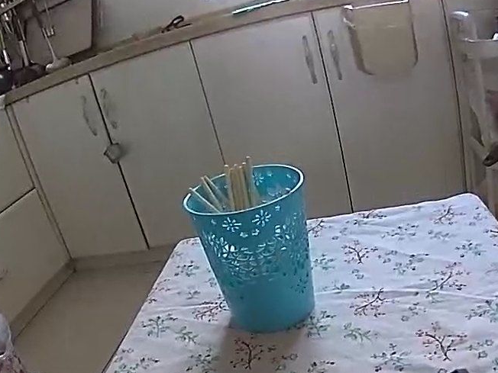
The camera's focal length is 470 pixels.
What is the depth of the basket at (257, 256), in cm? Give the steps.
True size ≈ 10.9 cm
Opposite edges: (213, 271), (307, 232)
Size in pixels = √((307 − 213)² + (271 − 232)²) = 102 px
Depth = focal length × true size / size in pixels = 470 × 10.9 / 102 = 50.2 cm
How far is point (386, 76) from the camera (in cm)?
125.1
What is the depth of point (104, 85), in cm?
143.0
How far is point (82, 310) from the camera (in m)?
1.592
